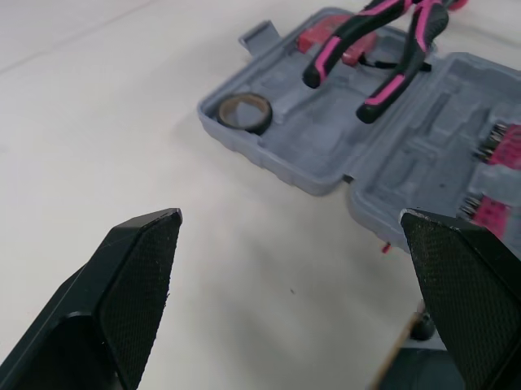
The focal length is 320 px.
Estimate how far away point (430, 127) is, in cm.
23.8
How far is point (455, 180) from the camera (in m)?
0.221
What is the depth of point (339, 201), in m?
0.214
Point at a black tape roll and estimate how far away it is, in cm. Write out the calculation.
Pixel: (229, 105)
Opposite edges: (219, 105), (271, 118)
Size in pixels = √((271 - 219)² + (118 - 105)²) = 54 px
Physical size ≈ 4.4 cm
Depth = focal length × physical size / size in pixels = 320 × 4.4 / 54 = 26.1 cm
